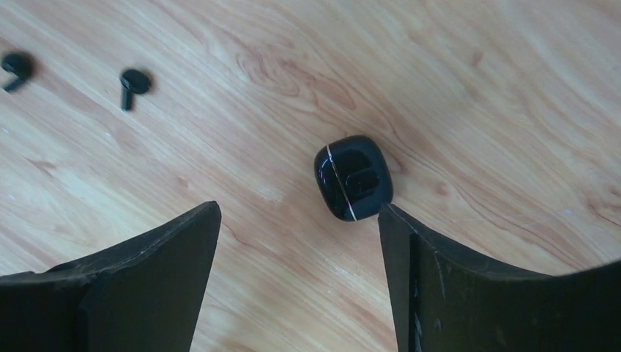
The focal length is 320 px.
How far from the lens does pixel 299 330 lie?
0.26m

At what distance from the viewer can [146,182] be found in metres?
0.23

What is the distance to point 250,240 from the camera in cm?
23.8

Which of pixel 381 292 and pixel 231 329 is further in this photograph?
pixel 231 329

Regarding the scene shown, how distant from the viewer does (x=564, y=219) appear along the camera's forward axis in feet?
0.68

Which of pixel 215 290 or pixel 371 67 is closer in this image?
pixel 371 67

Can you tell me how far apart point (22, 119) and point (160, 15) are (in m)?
0.14

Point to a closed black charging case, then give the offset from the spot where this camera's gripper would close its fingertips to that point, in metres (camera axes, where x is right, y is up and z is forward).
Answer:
(354, 177), offset (0.035, 0.016, 0.044)

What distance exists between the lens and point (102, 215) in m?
0.25

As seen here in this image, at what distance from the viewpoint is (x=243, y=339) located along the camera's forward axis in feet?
0.87

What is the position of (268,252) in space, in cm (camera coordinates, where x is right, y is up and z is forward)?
(-3.0, -6.0, 23.9)

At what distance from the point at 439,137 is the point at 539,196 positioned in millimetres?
79

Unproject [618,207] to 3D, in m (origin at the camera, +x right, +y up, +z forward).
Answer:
(0.202, -0.022, 0.202)

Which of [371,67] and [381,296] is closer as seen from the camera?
[371,67]

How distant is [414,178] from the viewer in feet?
0.69

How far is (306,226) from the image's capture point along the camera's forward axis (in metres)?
0.23

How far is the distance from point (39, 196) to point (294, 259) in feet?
0.69

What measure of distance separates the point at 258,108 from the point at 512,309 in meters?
0.18
